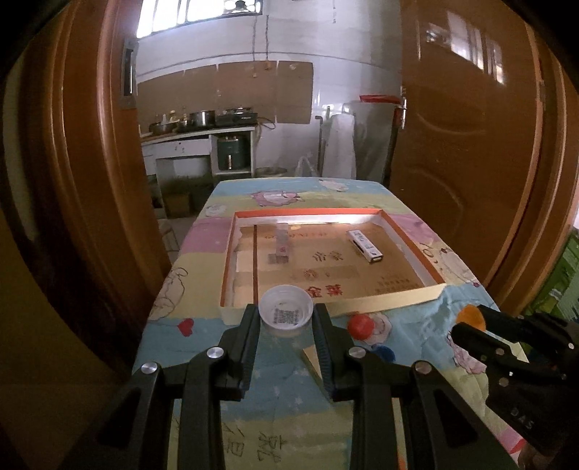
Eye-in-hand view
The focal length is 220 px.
whats closer to the camera the white cap at (285, 313) or the surface at (147, 222)

white cap at (285, 313)

Judge whether the surface at (242, 234) lies more than 0.7 m away from the camera.

no

For this image, is the camera closer to the surface at (190, 285) or not, when compared with the surface at (278, 299)?

no

The surface at (423, 118) is less than 0.3 m from camera, true?

no

